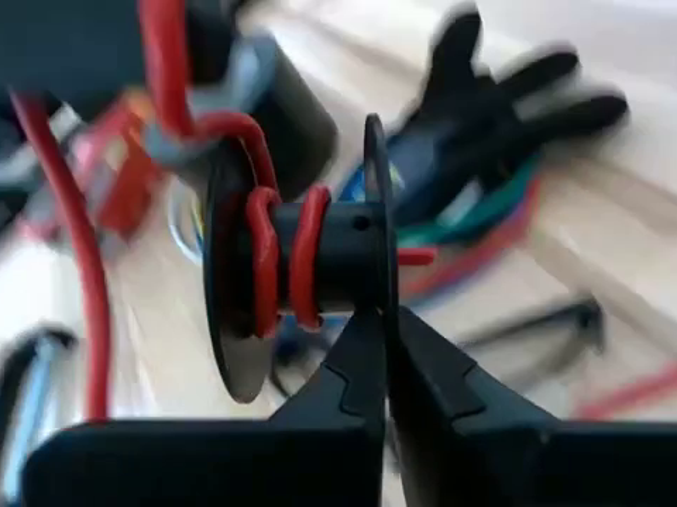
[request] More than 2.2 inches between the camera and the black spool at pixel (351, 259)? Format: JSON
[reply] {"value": true}
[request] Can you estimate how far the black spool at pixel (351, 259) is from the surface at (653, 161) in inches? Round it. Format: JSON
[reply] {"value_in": 7}
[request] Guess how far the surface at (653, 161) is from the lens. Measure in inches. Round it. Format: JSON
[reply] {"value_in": 8}
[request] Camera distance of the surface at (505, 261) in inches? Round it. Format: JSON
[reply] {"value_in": 8}
